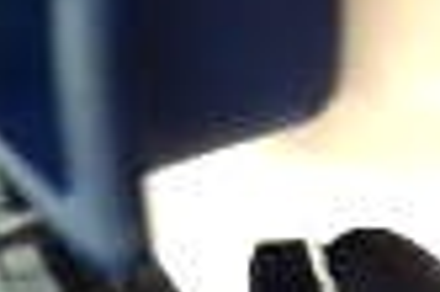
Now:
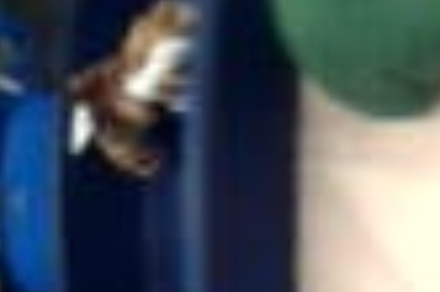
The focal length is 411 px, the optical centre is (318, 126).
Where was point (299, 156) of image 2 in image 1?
out of view
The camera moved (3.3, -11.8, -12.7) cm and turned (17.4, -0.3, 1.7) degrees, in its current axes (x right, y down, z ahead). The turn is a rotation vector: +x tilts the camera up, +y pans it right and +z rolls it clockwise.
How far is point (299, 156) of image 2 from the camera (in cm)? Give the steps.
In image 1: out of view, so can't triangulate
Depth ≈ 27.7 cm
